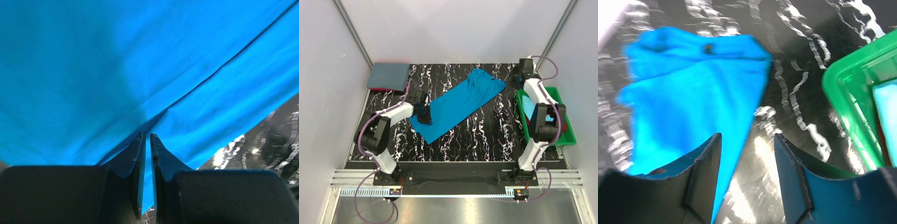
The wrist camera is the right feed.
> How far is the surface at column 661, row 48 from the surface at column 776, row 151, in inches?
11 in
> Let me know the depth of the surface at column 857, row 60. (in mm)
164 mm
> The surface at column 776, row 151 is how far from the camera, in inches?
5 in
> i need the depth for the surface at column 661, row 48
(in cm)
31 cm
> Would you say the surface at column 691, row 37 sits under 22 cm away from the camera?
no
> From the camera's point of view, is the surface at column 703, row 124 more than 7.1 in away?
yes
